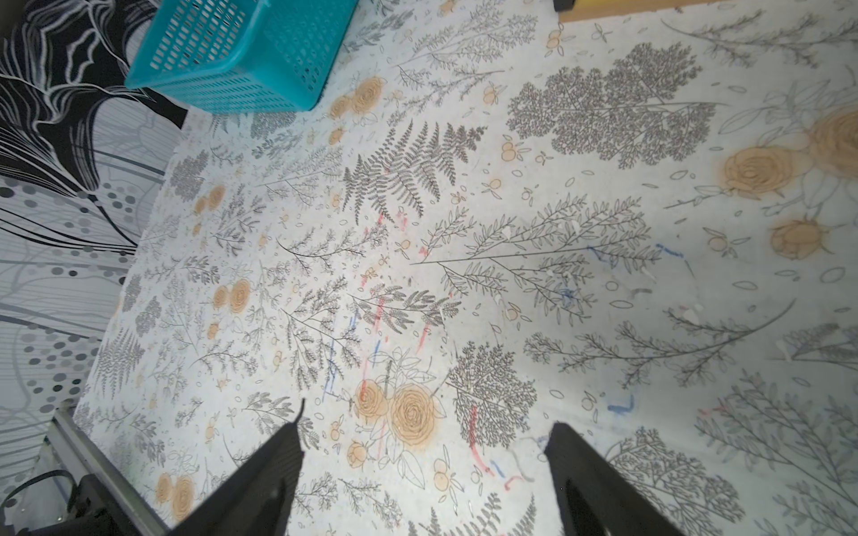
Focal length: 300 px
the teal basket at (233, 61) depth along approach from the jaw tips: 266 mm.
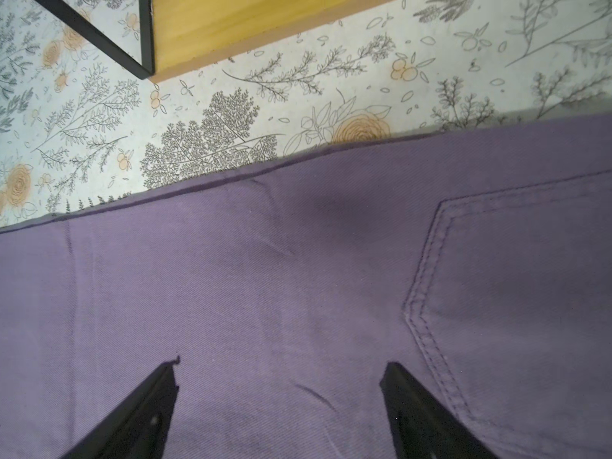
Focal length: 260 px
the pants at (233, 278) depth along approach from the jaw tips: 99 mm.
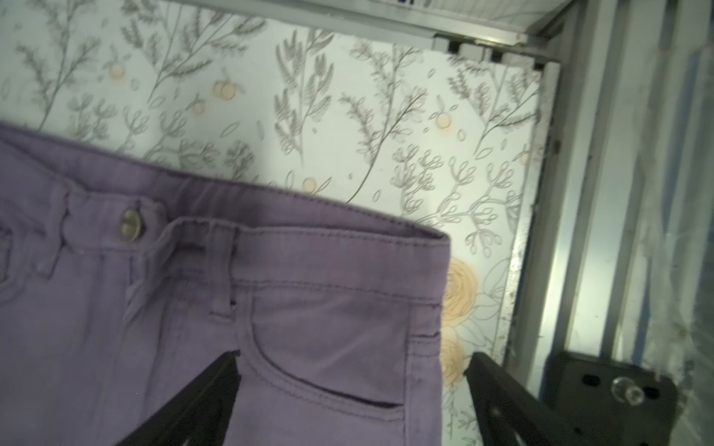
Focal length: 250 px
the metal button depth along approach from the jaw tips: 65 mm.
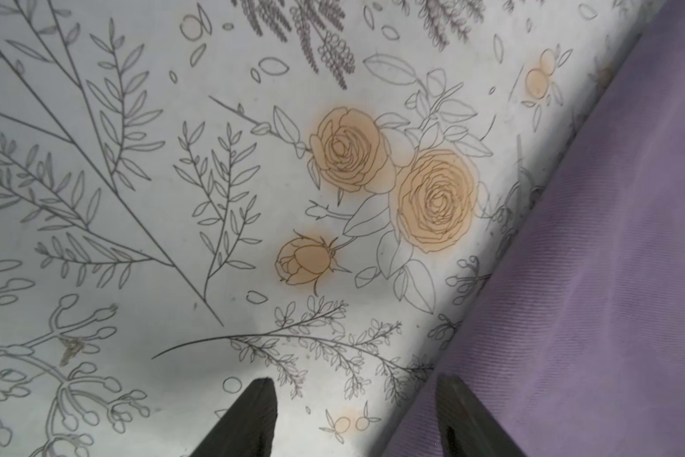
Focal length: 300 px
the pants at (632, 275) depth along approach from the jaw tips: 48 mm.
